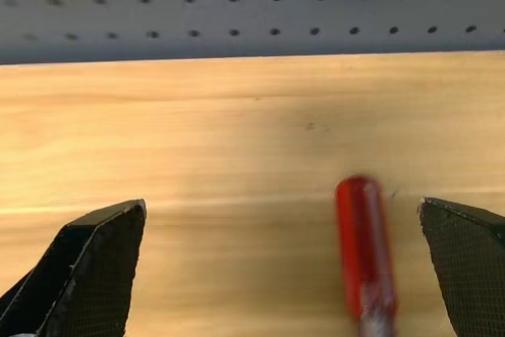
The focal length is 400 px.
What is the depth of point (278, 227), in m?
0.206
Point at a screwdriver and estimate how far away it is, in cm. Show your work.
Pixel: (372, 300)
Edges: (346, 302), (396, 295)
Span in the image = √((396 − 346)² + (302 − 295)²) = 50 px
Real span ≈ 2.3 cm
Depth = focal length × real span ÷ span in the image = 400 × 2.3 ÷ 50 = 18.4 cm
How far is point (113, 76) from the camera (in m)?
0.254
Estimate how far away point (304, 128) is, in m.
0.235
